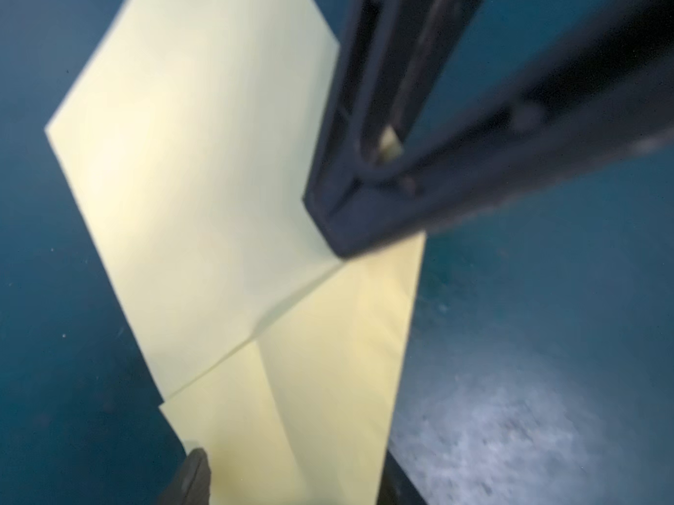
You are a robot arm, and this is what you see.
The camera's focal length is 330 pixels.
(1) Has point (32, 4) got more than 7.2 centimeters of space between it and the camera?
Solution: yes
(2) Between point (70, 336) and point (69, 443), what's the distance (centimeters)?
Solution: I get 3.5 centimeters.
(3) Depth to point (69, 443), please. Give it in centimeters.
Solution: I'd say 10.3 centimeters.
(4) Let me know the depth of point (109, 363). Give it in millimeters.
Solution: Close to 108 millimeters.
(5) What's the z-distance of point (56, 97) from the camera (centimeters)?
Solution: The camera is 13.0 centimeters from point (56, 97).
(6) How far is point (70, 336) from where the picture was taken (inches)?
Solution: I'd estimate 4.3 inches.
